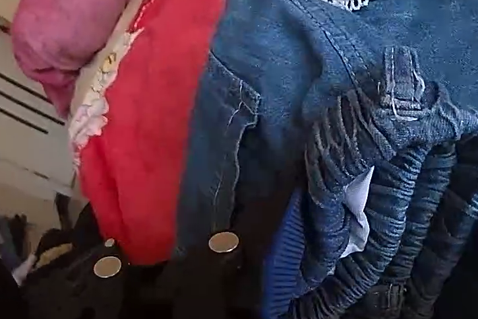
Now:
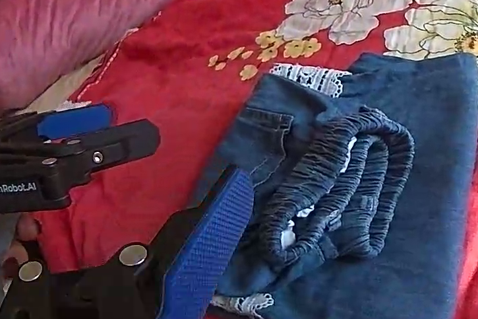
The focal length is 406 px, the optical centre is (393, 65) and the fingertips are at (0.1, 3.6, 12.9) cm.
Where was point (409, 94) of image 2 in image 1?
out of view
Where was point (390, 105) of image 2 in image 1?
[472, 18]
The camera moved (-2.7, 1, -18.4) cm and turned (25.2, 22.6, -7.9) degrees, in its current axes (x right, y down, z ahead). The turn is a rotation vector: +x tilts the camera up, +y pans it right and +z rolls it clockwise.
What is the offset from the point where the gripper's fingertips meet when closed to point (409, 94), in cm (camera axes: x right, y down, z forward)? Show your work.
In image 1: out of view, so can't triangulate
Depth ≈ 31.4 cm
Right of the camera = (x − centre x) × depth ÷ focal length = (409 − 393) × 31.4 ÷ 406 = 1.2 cm
Down from the camera = (y − centre y) × depth ÷ focal length = (94 − 65) × 31.4 ÷ 406 = 2.2 cm
Offset = (right, down, depth) − fingertips = (1.2, 2.2, 31.4) − (0.1, 3.6, 12.9) = (1.1, -1.4, 18.5) cm
Between the fingers? no
